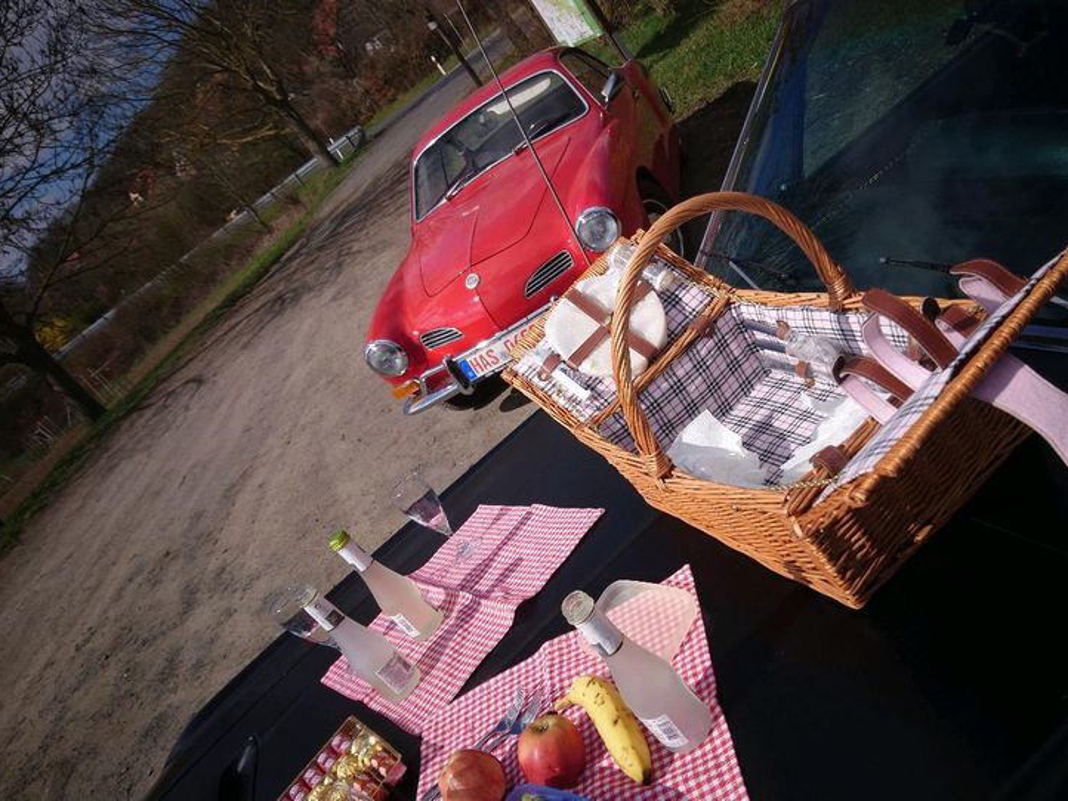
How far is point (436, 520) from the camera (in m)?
1.96
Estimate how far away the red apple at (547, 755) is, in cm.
114.7
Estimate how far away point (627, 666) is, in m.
1.05
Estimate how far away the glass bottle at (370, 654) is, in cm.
157.7
